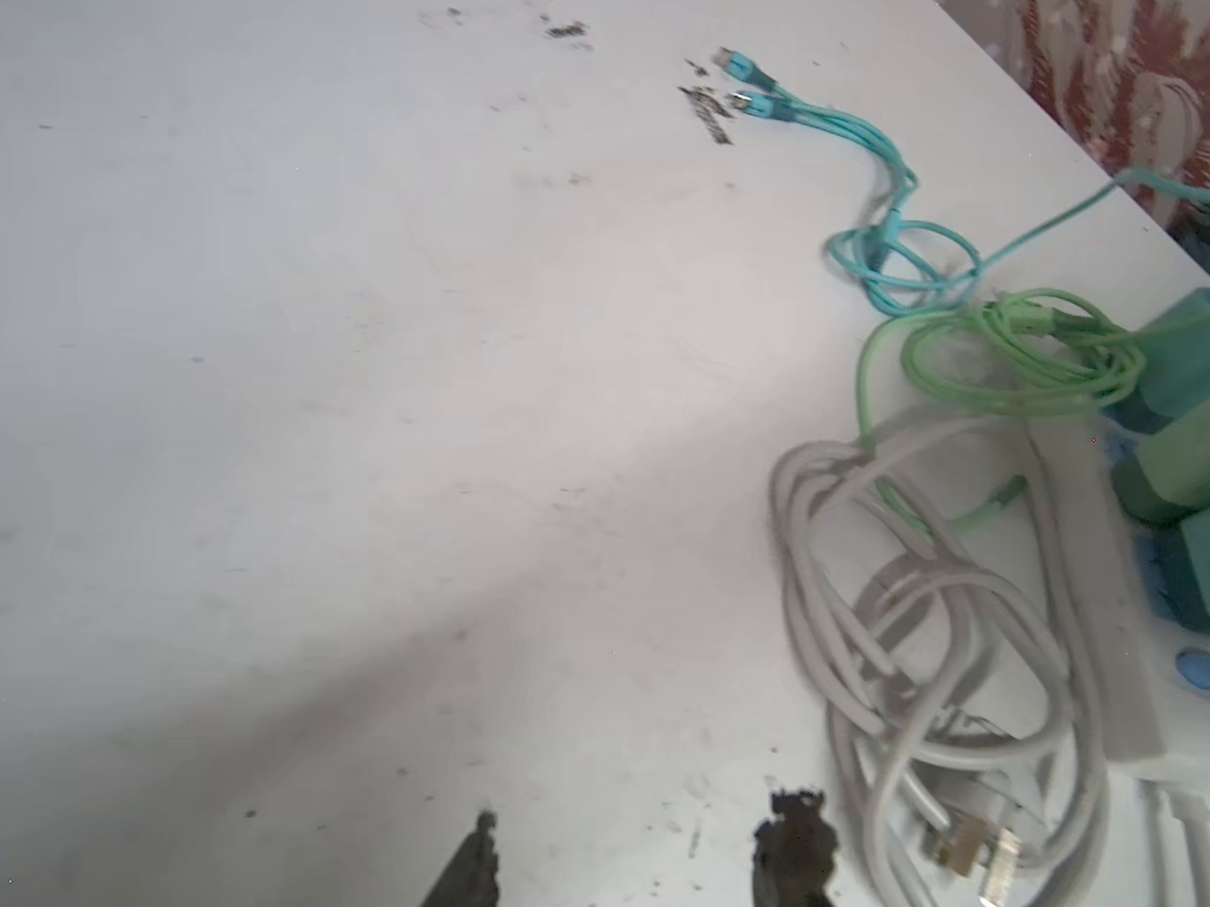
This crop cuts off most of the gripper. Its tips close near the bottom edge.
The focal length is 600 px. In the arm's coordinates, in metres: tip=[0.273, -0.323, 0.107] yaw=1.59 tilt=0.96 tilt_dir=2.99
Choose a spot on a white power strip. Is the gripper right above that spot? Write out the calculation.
White power strip: pixel (1180, 730)
Going straight down, the gripper lands at: (537, 853)
Offset right in the image: about 0.228 m
Offset up in the image: about 0.034 m
Image right, in the arm's axes = (cos(yaw), sin(yaw)) = (cos(1.59), sin(1.59)) = (-0.019, 1.000)
Image up, in the arm's axes = (-sin(yaw), cos(yaw)) = (-1.000, -0.019)
Move = offset right * image right + offset up * image up = 0.228 * (-0.019, 1.000) + 0.034 * (-1.000, -0.019) = (-0.038, 0.227) m
Target = tip + move = (0.273, -0.323) + (-0.038, 0.227) = (0.235, -0.096) m
Distance to move = sqrt((-0.038)^2 + 0.227^2) = 0.230 m
Lined up (within 0.02 m)? 0.230 >= 0.02, so no
